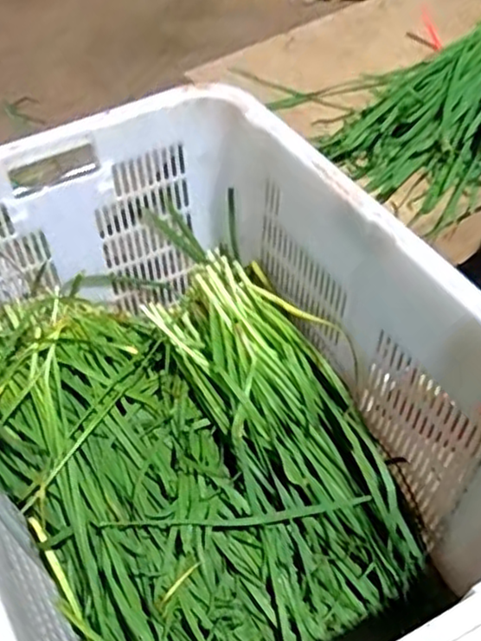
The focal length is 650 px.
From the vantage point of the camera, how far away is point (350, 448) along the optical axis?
0.717 metres

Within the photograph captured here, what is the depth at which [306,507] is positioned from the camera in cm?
68.8

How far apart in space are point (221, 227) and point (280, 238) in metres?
0.115

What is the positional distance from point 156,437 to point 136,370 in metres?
0.091

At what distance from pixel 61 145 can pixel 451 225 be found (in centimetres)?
44.5

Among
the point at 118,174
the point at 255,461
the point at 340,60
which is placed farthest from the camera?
the point at 340,60

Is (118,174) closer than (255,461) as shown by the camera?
No

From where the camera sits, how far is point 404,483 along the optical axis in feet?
2.368

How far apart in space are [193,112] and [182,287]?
8.90 inches

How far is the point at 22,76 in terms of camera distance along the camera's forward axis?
1.484 m

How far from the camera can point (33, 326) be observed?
74.6 cm

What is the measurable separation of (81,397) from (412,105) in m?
0.533

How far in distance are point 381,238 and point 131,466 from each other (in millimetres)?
344

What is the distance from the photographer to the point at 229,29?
65.17 inches

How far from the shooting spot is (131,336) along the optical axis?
0.837m

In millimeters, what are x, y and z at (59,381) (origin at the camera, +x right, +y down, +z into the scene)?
(-200, 72, 716)

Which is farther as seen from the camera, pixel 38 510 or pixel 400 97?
pixel 400 97

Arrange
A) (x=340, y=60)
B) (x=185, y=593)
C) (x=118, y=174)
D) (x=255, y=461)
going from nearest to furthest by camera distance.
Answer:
(x=185, y=593) → (x=255, y=461) → (x=118, y=174) → (x=340, y=60)

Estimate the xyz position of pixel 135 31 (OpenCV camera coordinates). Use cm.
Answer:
(-23.1, -59.4, 157.2)

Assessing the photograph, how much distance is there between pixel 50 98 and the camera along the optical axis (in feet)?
4.858

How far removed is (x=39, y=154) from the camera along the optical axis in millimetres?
758

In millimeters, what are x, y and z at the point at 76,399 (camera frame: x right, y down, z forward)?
(-181, 91, 714)

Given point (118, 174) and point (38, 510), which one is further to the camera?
point (118, 174)
